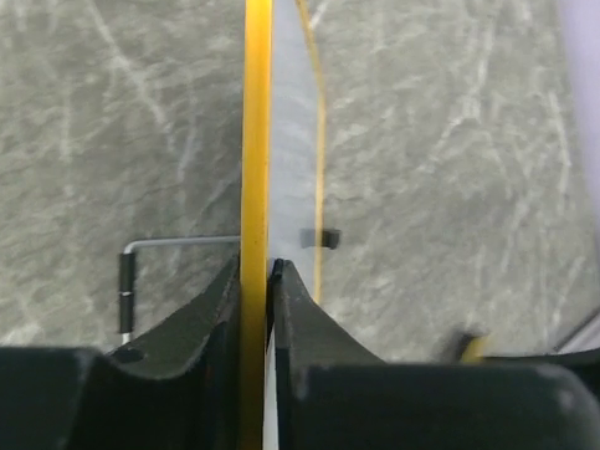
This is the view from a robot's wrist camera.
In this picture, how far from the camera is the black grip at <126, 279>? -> Looks like 0.331 m.
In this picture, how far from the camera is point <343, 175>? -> Looks like 0.428 m.
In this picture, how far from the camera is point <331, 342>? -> Looks like 0.085 m.
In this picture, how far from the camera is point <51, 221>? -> Looks like 0.305 m.
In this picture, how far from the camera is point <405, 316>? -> Looks like 0.481 m.
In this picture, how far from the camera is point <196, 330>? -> Looks like 0.090 m.
